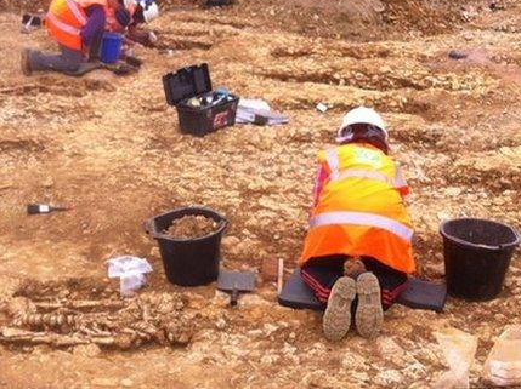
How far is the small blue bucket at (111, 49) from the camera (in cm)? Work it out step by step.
Opposite edges: (111, 32), (111, 64)
Actual size: about 38.5 cm
Apparent size = 64 - 32 = 32 px
Focal length: about 780 px
Distance from the camera = focal length * actual size / apparent size = 780 * 38.5 / 32 = 938.4 cm
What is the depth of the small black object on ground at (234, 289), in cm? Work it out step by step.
Opposite edges: (216, 286), (255, 286)
Actual size: about 22.9 cm
Apparent size = 255 - 216 = 39 px
Distance from the camera = focal length * actual size / apparent size = 780 * 22.9 / 39 = 458.0 cm
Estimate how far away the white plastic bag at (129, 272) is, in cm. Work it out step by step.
Opposite edges: (107, 270), (152, 270)
Actual size: about 28.3 cm
Apparent size = 152 - 107 = 45 px
Distance from the camera = focal length * actual size / apparent size = 780 * 28.3 / 45 = 490.5 cm
